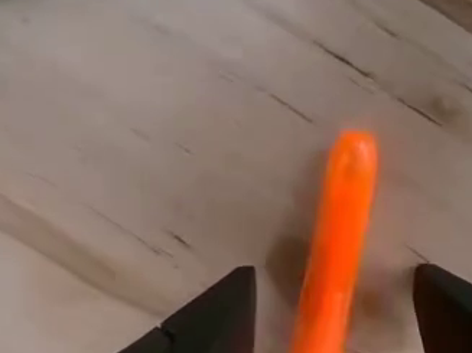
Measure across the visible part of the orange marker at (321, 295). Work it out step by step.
Actual size ~ 1.2 cm
Opposite edges: (300, 292), (353, 301)
Size in pixels = sqrt((353 - 300)**2 + (301 - 292)**2) = 54 px
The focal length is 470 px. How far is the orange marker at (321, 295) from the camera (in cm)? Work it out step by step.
Distance = focal length * actual size / size in pixels = 470 * 1.2 / 54 = 10.4 cm
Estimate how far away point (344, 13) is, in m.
0.09
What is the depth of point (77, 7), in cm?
9.9
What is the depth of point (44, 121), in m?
0.11
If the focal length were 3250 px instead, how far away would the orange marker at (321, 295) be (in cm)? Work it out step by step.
Distance = focal length * actual size / size in pixels = 3250 * 1.2 / 54 = 72.2 cm
